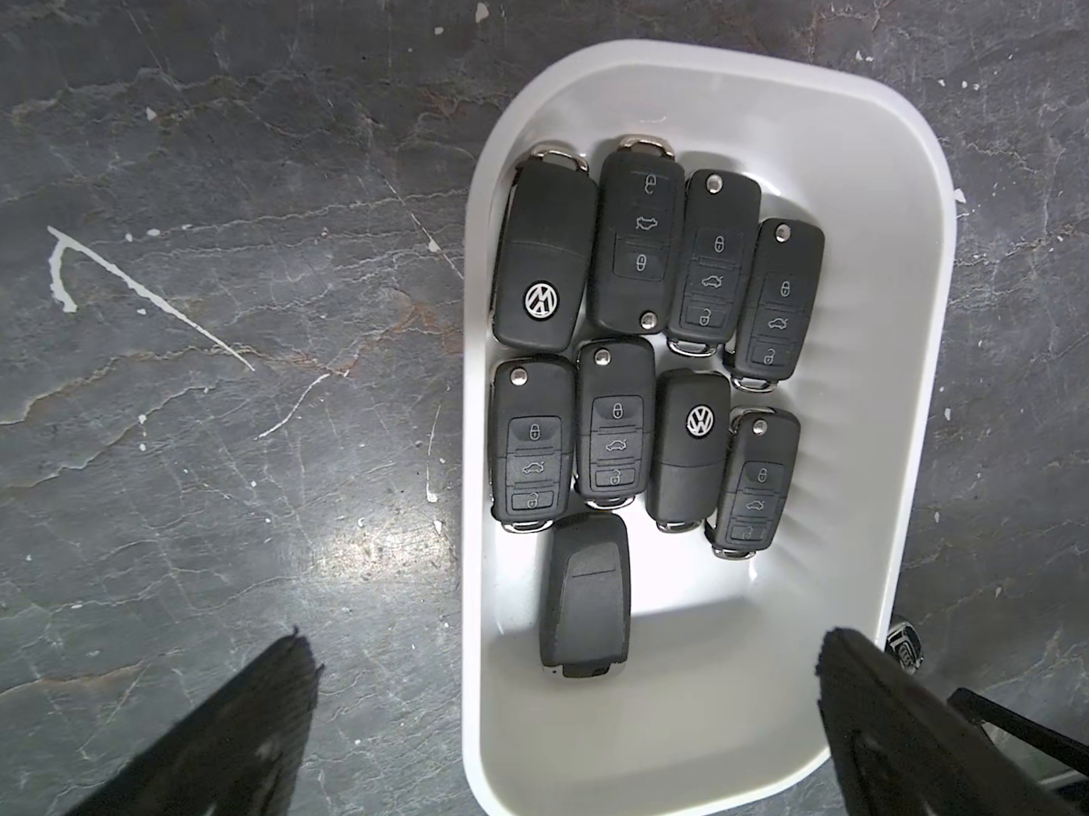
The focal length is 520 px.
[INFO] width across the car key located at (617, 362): 0.03 metres
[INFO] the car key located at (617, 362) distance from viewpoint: 0.20 metres
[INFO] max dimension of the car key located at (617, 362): 0.07 metres
